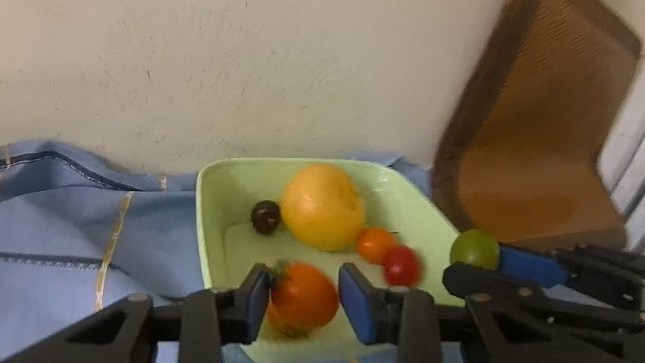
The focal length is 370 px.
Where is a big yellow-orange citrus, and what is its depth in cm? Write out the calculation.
Location: (322, 206)
Opposite edges: (320, 162), (324, 250)
Size in pixels = √((324 − 320)² + (250 − 162)²) = 88 px
Actual size ≈ 6.3 cm
Distance from the camera = focal length × actual size ÷ size in pixels = 370 × 6.3 ÷ 88 = 26.5 cm
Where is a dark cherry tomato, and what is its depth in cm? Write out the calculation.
Location: (265, 216)
Opposite edges: (262, 200), (269, 235)
Size in pixels = √((269 − 262)² + (235 − 200)²) = 36 px
Actual size ≈ 2.7 cm
Distance from the camera = focal length × actual size ÷ size in pixels = 370 × 2.7 ÷ 36 = 27.8 cm
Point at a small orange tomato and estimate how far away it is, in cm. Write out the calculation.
Location: (376, 244)
Opposite edges: (362, 258), (386, 229)
Size in pixels = √((386 − 362)² + (258 − 229)²) = 38 px
Actual size ≈ 2.8 cm
Distance from the camera = focal length × actual size ÷ size in pixels = 370 × 2.8 ÷ 38 = 27.3 cm
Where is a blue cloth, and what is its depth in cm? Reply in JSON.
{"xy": [52, 243], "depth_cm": 20.7}
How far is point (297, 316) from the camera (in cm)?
13.6
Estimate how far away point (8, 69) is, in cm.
19.6
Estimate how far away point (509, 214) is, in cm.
36.3
